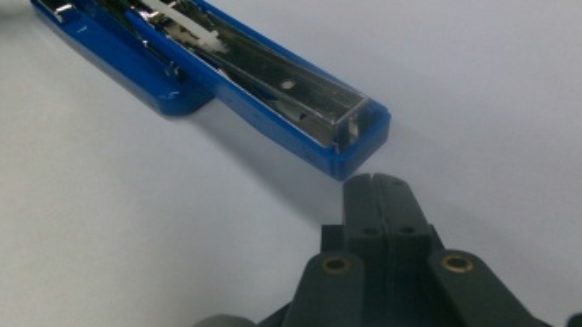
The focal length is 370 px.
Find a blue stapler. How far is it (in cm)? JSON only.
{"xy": [182, 55], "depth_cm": 13.1}
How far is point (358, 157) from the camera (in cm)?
9.9
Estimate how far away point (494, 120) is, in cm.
14.9
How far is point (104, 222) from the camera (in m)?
0.129
